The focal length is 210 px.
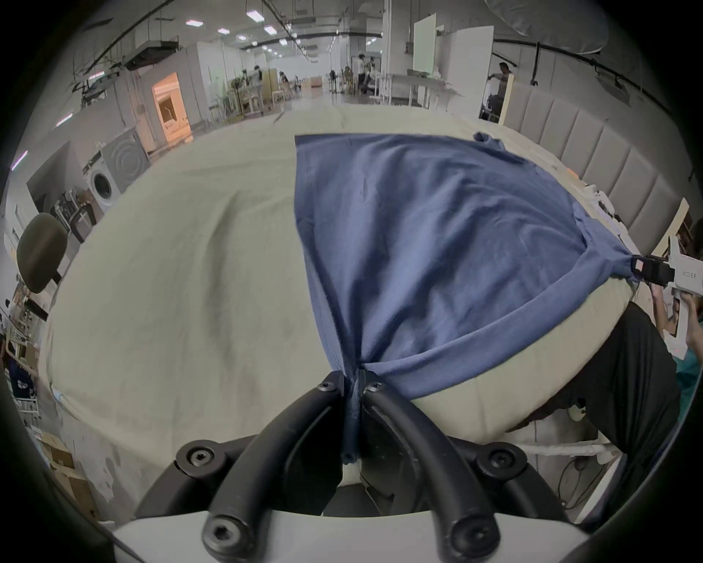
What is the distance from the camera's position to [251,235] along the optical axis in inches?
7.95

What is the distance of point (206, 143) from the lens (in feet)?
1.811

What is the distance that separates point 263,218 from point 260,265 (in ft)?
0.238

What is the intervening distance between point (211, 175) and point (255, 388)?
41.1 cm

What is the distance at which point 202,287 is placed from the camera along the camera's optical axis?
16.3 centimetres

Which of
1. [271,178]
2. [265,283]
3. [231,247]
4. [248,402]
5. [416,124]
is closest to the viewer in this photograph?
[248,402]

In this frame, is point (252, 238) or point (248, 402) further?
point (252, 238)

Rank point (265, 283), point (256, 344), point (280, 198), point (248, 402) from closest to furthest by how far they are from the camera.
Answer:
point (248, 402) → point (256, 344) → point (265, 283) → point (280, 198)

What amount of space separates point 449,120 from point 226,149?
2.801 ft

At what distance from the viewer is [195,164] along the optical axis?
394 mm

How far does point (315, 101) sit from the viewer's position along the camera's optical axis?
12.371 feet

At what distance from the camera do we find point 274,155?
34.0cm

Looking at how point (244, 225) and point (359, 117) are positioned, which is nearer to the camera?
point (244, 225)

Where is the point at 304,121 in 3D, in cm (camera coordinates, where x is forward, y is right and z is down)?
(53.3, -15.2, -52.4)

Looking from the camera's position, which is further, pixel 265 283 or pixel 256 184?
pixel 256 184

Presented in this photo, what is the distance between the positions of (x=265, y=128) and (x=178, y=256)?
0.580 metres

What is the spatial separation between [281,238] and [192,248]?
0.380ft

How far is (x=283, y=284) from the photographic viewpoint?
0.165 m

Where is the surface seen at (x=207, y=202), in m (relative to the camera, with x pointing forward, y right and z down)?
(0.253, -0.219, -0.122)

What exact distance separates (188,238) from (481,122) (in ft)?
4.572

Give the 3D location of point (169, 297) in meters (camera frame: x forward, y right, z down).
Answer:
(0.158, -0.185, 0.015)

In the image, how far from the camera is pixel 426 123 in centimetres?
53.9

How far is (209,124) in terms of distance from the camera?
3708mm
